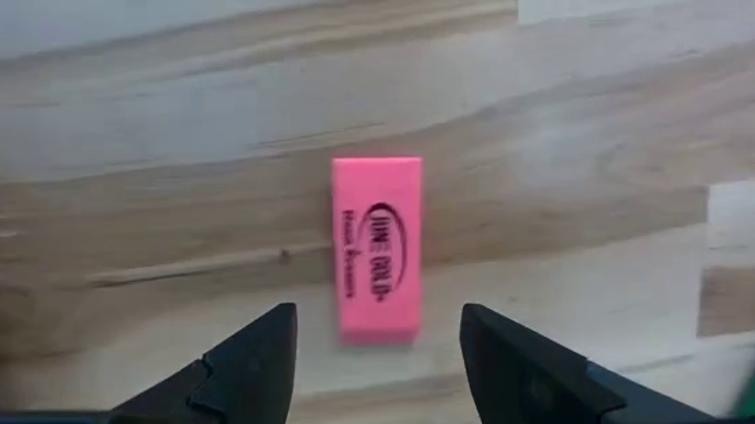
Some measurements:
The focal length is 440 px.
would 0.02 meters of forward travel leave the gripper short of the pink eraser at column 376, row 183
no
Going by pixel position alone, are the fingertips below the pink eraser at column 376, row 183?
Yes.
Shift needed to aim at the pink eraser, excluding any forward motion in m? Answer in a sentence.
Lining up the fingers on the pink eraser means moving them 0.003 meters left and 0.034 meters up.
